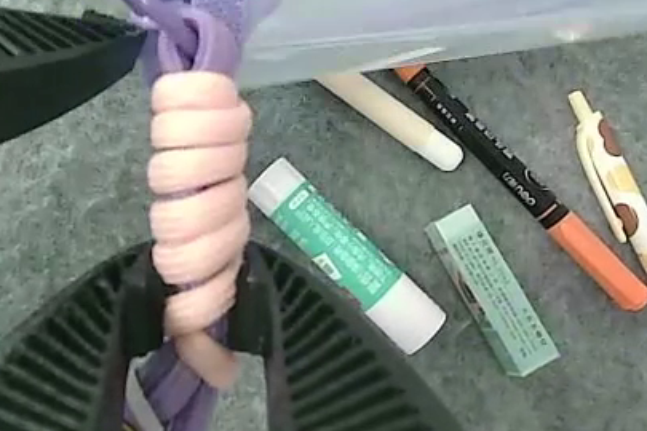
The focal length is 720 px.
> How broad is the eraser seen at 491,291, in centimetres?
1.9 centimetres.
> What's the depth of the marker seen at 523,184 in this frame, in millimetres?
266 millimetres.
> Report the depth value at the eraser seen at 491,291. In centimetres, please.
24.6 centimetres.
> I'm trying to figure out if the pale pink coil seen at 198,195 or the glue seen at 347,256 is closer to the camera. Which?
The pale pink coil.
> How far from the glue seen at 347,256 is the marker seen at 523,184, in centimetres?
7.3 centimetres.
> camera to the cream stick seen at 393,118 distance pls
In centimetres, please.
26.8 centimetres.
